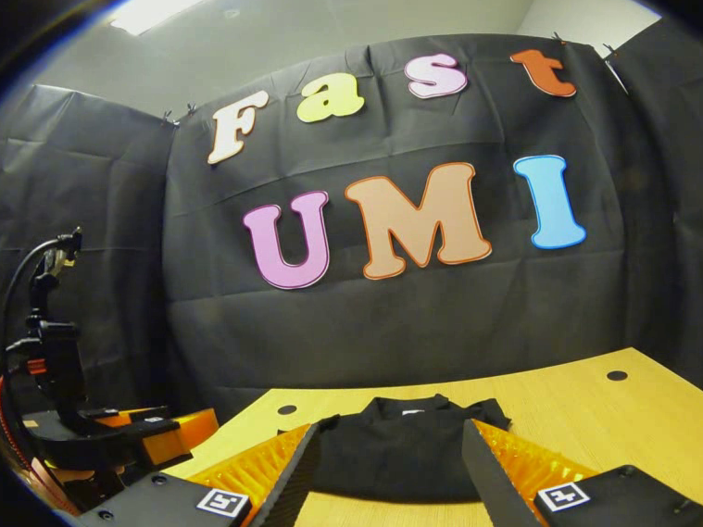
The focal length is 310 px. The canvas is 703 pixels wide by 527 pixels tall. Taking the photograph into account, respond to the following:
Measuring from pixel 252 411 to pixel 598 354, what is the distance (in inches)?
38.41

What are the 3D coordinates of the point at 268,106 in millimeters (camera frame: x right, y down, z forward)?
(-307, -651, 941)

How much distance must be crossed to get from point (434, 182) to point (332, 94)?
0.515 metres

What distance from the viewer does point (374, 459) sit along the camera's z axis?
1.140 feet

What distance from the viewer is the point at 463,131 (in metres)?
0.761

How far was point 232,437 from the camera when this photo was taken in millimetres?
523

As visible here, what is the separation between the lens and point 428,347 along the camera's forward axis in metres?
0.764

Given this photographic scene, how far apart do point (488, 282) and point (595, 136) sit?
65.9 cm

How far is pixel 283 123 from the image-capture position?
3.037ft

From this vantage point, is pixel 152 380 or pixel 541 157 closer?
pixel 541 157

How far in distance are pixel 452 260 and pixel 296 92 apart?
852mm

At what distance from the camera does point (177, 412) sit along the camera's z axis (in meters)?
0.906

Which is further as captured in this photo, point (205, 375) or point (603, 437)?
point (205, 375)

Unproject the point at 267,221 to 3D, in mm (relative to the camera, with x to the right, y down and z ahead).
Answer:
(-257, -152, 911)

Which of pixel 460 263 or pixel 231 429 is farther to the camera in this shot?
pixel 460 263

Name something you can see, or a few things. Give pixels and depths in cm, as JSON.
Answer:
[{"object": "garment", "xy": [397, 457], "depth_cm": 34.0}]

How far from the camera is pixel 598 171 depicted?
638 mm

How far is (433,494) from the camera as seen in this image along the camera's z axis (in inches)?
10.85
